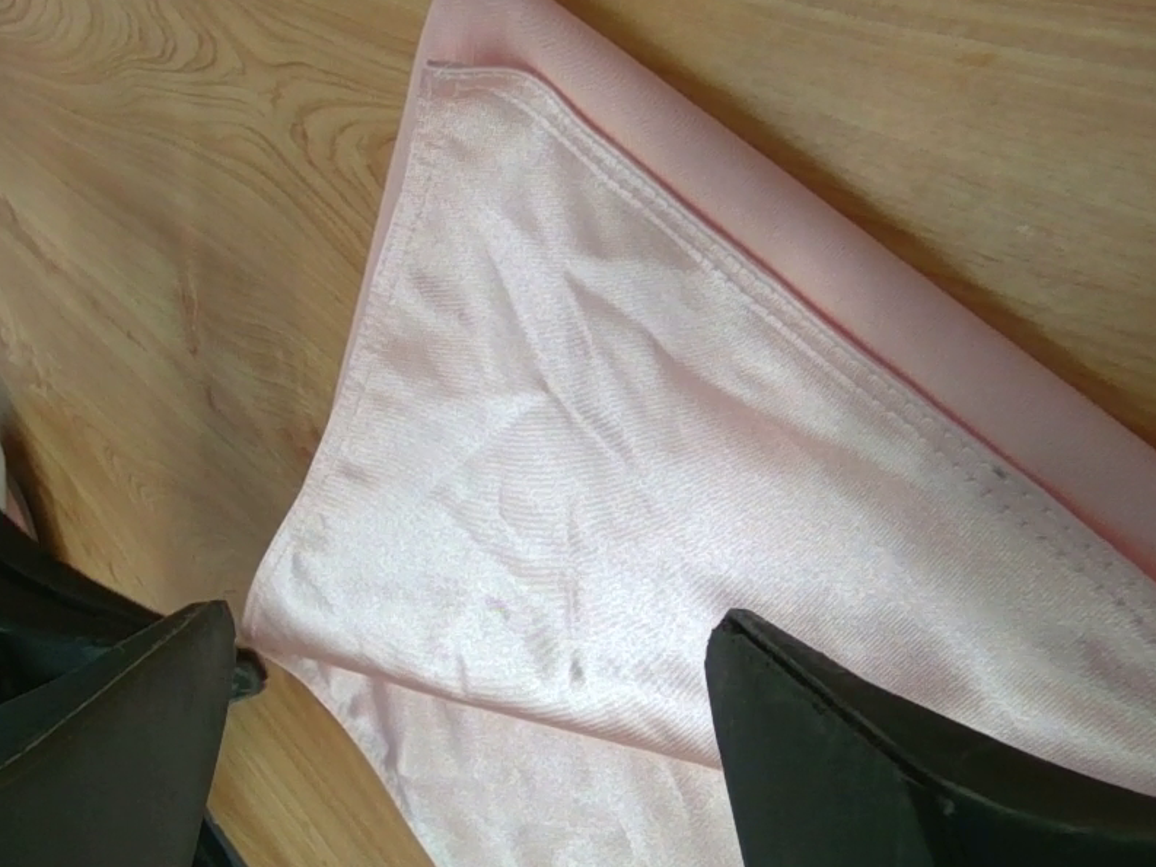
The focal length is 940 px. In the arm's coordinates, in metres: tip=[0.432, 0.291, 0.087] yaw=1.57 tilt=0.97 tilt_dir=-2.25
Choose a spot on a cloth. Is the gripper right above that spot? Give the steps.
Cloth: at (685, 421)
Going straight down, the gripper lands at: (720, 520)
Gap right in the picture ≈ -0.010 m
Gap up in the picture ≈ 0.019 m
Picture right, in the arm's axes = (cos(yaw), sin(yaw)) = (cos(1.57), sin(1.57)) = (0.001, 1.000)
Picture up, in the arm's axes = (-sin(yaw), cos(yaw)) = (-1.000, 0.001)
Move = gap right × picture right + gap up × picture up = -0.010 × (0.001, 1.000) + 0.019 × (-1.000, 0.001) = (-0.019, -0.010) m
Goal = tip + move = (0.432, 0.291) + (-0.019, -0.010) = (0.413, 0.281) m
Distance to move = √((-0.019)² + (-0.010)²) = 0.021 m
Lined up (within 0.02 m)? 0.021 ≥ 0.02, so no
